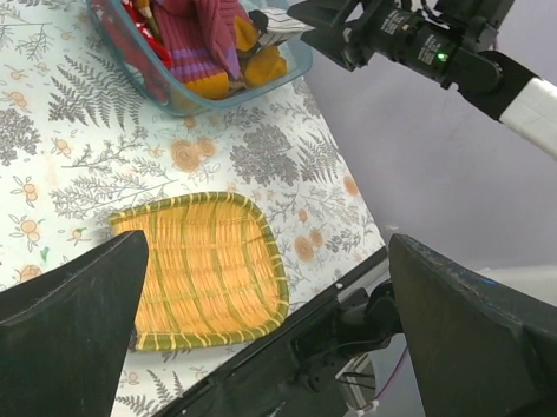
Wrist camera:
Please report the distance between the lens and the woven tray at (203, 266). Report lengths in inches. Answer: 20.2 inches
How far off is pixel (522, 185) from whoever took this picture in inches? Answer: 29.1 inches
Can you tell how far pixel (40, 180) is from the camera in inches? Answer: 16.5 inches
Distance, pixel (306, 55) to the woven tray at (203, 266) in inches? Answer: 15.6 inches
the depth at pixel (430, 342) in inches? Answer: 4.4 inches
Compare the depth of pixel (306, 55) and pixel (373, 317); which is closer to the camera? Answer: pixel (373, 317)
